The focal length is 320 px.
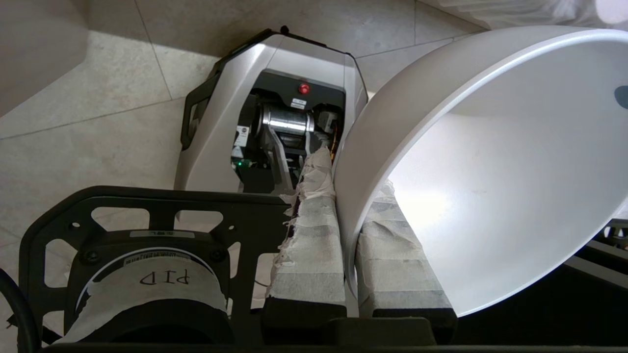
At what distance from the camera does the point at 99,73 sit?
904 millimetres

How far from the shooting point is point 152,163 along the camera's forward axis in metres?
1.07

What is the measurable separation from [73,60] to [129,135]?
302 millimetres

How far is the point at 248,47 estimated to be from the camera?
31.23 inches

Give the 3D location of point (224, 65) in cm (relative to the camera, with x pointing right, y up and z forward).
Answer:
(-22.5, 29.3, 80.4)

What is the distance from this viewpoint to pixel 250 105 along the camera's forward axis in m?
0.87

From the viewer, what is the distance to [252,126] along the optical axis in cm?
92.1

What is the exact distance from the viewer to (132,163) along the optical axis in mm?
1038

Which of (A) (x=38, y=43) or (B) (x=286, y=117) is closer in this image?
(A) (x=38, y=43)

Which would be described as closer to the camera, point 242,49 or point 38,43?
point 38,43

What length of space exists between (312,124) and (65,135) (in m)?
0.73

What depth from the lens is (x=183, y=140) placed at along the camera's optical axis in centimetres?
88.1

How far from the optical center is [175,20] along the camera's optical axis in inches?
35.76

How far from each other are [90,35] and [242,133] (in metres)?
0.49

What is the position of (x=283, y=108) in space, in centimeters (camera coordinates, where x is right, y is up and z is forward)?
(-8.4, 21.0, 91.2)

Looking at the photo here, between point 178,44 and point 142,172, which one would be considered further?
point 142,172

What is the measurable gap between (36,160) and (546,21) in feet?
4.86

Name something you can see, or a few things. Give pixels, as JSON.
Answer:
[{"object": "dish", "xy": [481, 161]}]
